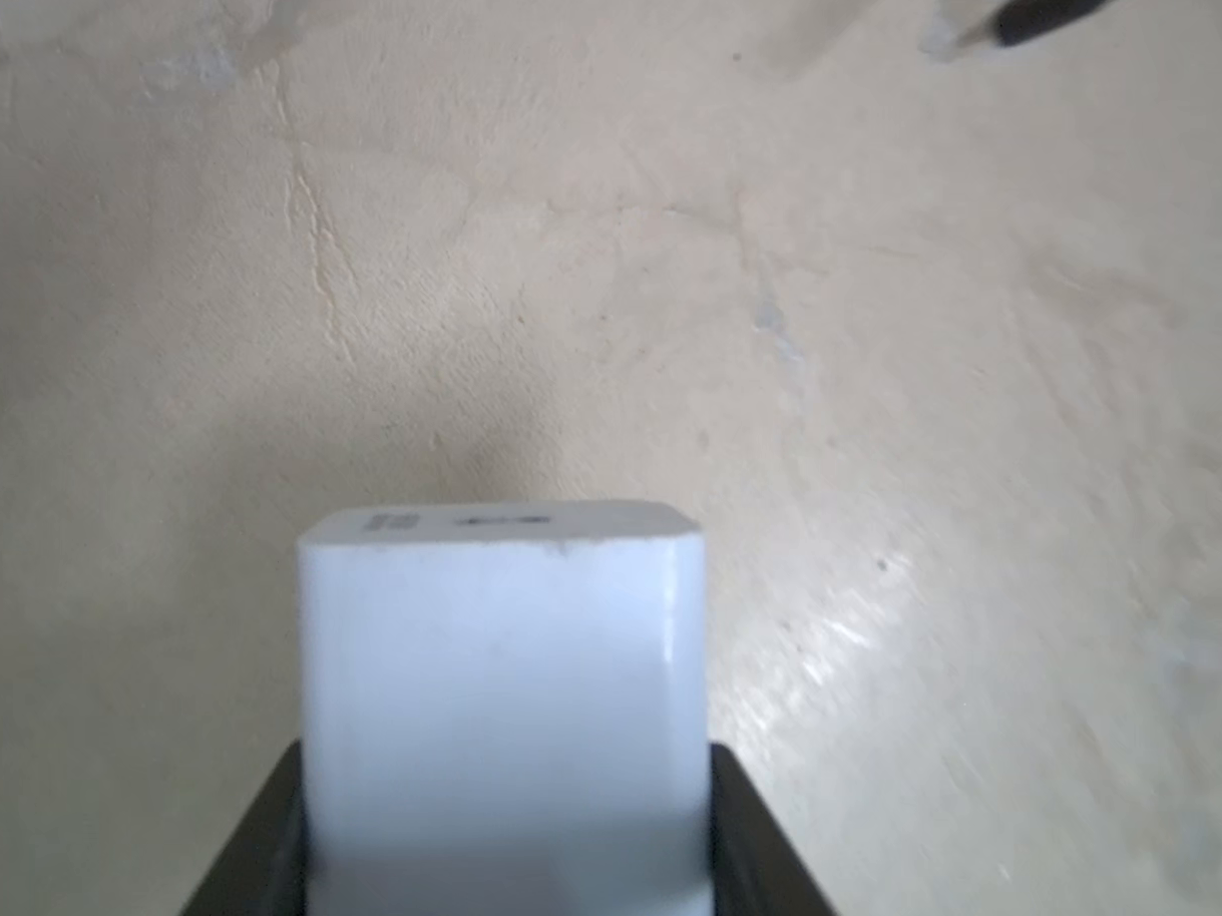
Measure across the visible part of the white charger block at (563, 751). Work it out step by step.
Real size ≈ 4.4 cm
Edge pixels: (302, 757), (707, 748)
Size in the image = √((707 - 302)² + (757 - 748)²) = 405 px
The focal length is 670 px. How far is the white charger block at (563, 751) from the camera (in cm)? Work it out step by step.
Depth = focal length · real size / size in the image = 670 · 4.4 / 405 = 7.3 cm
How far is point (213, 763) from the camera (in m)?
0.131
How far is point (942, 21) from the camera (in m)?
0.145
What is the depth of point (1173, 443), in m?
0.140
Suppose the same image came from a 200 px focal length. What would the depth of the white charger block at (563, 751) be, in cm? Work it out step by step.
Depth = focal length · real size / size in the image = 200 · 4.4 / 405 = 2.2 cm
